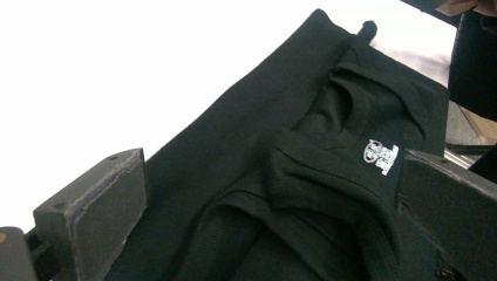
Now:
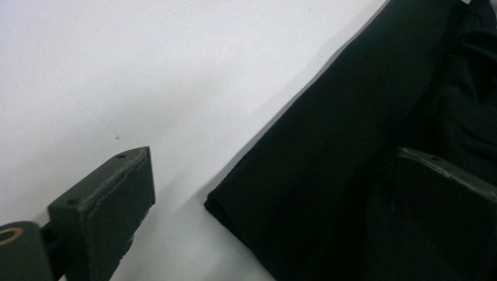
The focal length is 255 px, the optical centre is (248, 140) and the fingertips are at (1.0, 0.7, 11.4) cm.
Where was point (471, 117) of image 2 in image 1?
[297, 146]
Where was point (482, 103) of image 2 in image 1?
[343, 127]
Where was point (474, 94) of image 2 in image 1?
[335, 121]
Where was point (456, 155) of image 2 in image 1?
[276, 179]
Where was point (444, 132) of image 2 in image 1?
[271, 161]
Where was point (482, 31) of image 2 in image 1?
[344, 67]
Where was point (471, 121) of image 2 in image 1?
[295, 149]
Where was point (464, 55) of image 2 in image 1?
[334, 87]
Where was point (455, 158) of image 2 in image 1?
[275, 182]
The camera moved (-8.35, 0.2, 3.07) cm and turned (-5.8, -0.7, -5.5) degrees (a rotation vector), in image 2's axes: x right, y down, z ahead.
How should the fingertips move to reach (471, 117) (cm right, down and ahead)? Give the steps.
In image 1: (297, 146)
Lens distortion: small
With the camera's turn undone = (297, 146) rotated by (5.8, 0.7, 5.5) degrees = (301, 125)
Parallax in x = 301 - 471 = -170 px
Pixels from centre = 301 - 248 = 53 px
Depth = (focal length · move right - pixels from centre · move ahead) / parallax = (255 · (-8.35) - 53 · 3.07) / (-170) = (-2129.25 - 162.71) / (-170) = -2291.96 / (-170) = 13.5 cm
Right of the camera = (x - centre x) · depth / focal length = (471 - 248) · 13.5 / 255 = 11.8 cm
Down from the camera = (y - centre y) · depth / focal length = (117 - 140) · 13.5 / 255 = -1.2 cm
Offset = (right, down, depth) - fingertips = (11.8, -1.2, 13.5) - (1.0, 0.7, 11.4) = (10.8, -1.9, 2.1) cm
Between the fingers? no
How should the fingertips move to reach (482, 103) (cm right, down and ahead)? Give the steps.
In image 1: (343, 127)
Lens distortion: small
With the camera's turn undone = (343, 127) rotated by (5.8, 0.7, 5.5) degrees = (349, 110)
Parallax in x = 349 - 482 = -133 px
Pixels from centre = 349 - 248 = 101 px
Depth = (focal length · move right - pixels from centre · move ahead) / parallax = (255 · (-8.35) - 101 · 3.07) / (-133) = (-2129.25 - 310.07) / (-133) = -2439.32 / (-133) = 18.3 cm
Right of the camera = (x - centre x) · depth / focal length = (482 - 248) · 18.3 / 255 = 16.8 cm
Down from the camera = (y - centre y) · depth / focal length = (103 - 140) · 18.3 / 255 = -2.7 cm
Offset = (right, down, depth) - fingertips = (16.8, -2.7, 18.3) - (1.0, 0.7, 11.4) = (15.8, -3.4, 6.9) cm
Between the fingers? no
